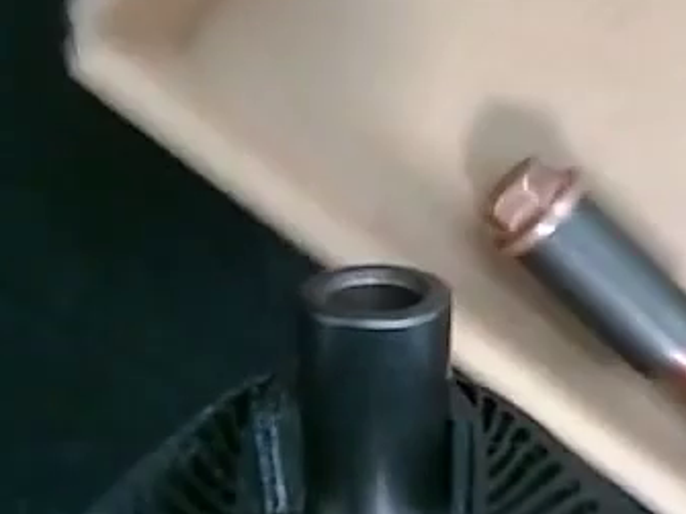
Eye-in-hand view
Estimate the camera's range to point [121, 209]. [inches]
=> 7.8 in
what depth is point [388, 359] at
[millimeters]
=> 115 mm
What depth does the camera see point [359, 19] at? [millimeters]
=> 188 mm
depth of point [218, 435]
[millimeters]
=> 116 mm
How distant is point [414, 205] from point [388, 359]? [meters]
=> 0.083 m
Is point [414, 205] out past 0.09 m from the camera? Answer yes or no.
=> yes
